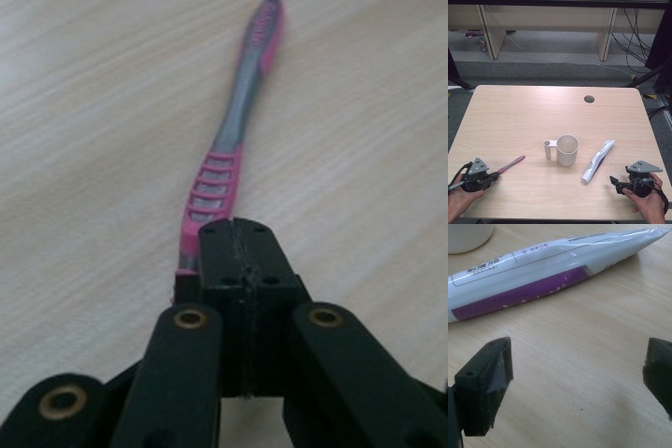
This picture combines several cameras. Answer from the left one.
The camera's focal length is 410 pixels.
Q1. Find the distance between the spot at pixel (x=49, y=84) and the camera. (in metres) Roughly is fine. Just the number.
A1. 0.14

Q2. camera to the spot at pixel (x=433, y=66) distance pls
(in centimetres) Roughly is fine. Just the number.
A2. 15

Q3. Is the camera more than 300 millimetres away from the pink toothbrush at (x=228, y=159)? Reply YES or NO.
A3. NO

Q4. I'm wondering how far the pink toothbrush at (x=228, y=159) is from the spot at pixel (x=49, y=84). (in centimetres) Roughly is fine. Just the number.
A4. 7

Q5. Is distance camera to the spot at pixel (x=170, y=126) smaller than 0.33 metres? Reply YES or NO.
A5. YES

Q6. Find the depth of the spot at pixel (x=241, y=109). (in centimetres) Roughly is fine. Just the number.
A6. 13

